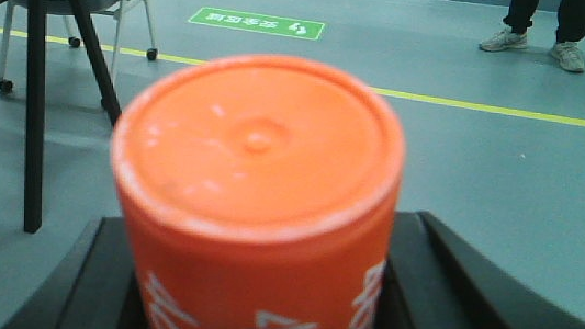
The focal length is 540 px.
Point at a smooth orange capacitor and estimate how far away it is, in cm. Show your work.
Location: (260, 176)
Opposite edges: (125, 219), (393, 219)
Size in pixels = 393 - 125 = 268 px
Actual size ≈ 3.8 cm
Depth = focal length * actual size / size in pixels = 540 * 3.8 / 268 = 7.7 cm
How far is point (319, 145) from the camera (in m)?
0.08
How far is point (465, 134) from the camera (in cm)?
206.9
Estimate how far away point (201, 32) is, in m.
2.90
